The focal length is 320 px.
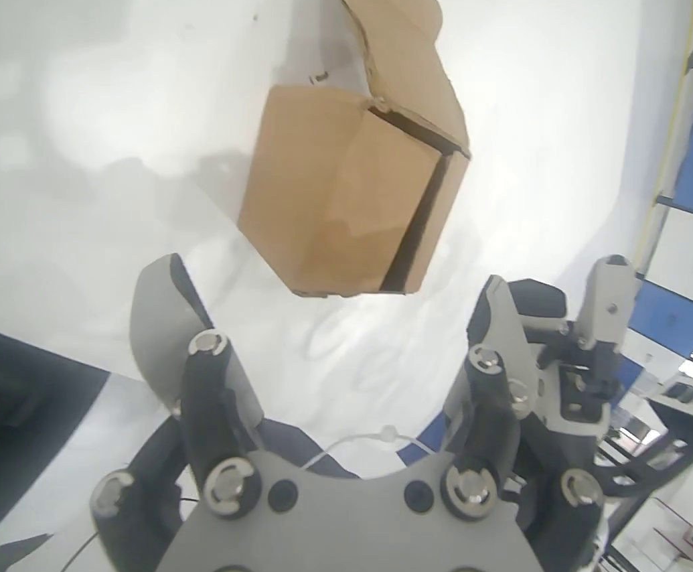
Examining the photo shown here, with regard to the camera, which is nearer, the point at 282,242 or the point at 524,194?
the point at 282,242

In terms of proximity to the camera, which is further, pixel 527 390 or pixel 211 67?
pixel 211 67

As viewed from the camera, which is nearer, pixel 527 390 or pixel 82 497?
pixel 527 390

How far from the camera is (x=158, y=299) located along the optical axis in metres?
0.099

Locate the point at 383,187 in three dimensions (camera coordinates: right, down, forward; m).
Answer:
(0.016, -0.042, 0.136)

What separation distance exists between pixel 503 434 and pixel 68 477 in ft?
2.555

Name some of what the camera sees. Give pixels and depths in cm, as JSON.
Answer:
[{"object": "carton", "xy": [353, 188], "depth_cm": 12.9}]

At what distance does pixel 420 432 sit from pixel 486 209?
39.8 cm

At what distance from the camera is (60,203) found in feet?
0.462

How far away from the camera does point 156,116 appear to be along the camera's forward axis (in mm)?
144

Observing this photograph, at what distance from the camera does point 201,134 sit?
15.8 cm

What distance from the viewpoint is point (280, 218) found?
0.151 m

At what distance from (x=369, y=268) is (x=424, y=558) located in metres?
0.116

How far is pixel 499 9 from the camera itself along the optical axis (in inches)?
8.43

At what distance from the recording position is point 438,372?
46.9 centimetres

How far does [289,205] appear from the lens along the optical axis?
146 mm

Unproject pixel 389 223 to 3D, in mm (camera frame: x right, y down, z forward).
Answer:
(20, -29, 148)

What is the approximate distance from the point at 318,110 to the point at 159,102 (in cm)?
7.5
